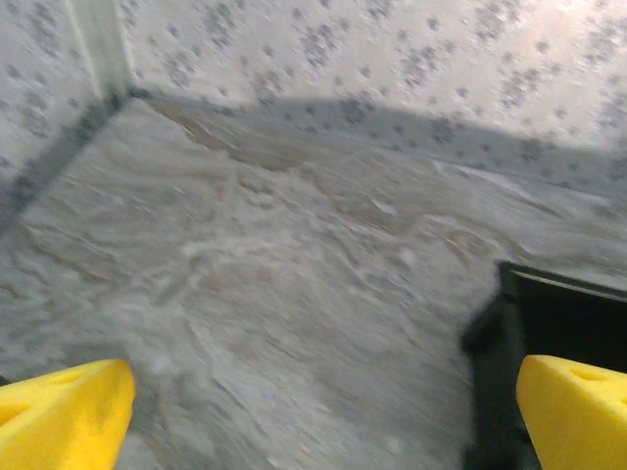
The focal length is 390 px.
**Question:** Gripper needs to go left or right to reach the black bin @ x=558, y=323? Tell me briefly.
**Answer:** Right for the black bin @ x=558, y=323.

**Question:** what's the forward distance to the black bin @ x=558, y=323 from the fingertips along the gripper's axis
Answer in cm. Tell me briefly.
**Answer:** 16.9 cm forward.

